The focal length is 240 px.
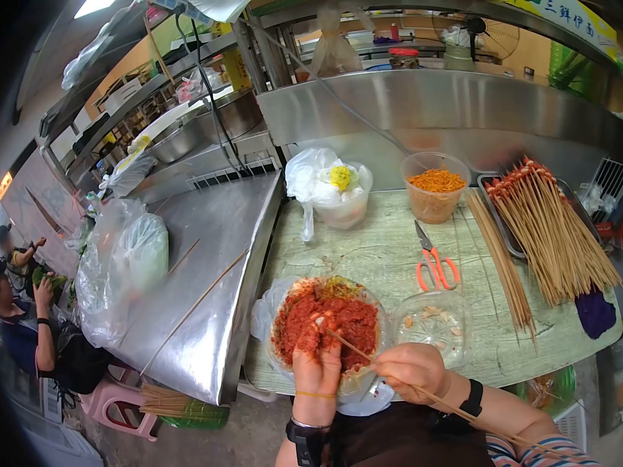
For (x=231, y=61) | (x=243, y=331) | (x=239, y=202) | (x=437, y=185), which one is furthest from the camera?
(x=231, y=61)

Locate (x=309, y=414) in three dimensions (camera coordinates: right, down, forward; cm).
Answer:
(-1.2, 26.3, 27.7)

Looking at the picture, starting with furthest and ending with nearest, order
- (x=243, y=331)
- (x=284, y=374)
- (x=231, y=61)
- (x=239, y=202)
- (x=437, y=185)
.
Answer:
1. (x=231, y=61)
2. (x=239, y=202)
3. (x=437, y=185)
4. (x=243, y=331)
5. (x=284, y=374)

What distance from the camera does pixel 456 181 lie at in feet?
1.578

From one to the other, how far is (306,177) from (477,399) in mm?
522

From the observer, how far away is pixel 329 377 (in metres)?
0.310

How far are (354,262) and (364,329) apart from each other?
0.177m

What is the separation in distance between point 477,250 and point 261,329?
516 millimetres

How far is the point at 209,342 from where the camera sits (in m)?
0.380

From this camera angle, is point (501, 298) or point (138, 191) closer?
point (501, 298)

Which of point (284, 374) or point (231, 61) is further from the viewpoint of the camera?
point (231, 61)

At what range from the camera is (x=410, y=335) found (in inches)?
15.60

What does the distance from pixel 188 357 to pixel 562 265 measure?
785 millimetres

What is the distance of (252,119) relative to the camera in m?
0.617

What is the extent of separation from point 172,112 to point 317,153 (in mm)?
1183

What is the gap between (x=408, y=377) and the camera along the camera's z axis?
19.5 cm

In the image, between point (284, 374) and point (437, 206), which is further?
point (437, 206)

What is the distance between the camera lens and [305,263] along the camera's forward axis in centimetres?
57.8

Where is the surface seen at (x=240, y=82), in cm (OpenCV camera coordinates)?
(-29.1, -58.5, 77.2)

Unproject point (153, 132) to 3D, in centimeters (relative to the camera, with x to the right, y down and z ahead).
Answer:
(-91.7, -57.7, 105.8)

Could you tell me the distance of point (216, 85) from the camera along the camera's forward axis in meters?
2.023

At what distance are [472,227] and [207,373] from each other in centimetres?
67.1

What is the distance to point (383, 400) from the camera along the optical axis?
319 mm
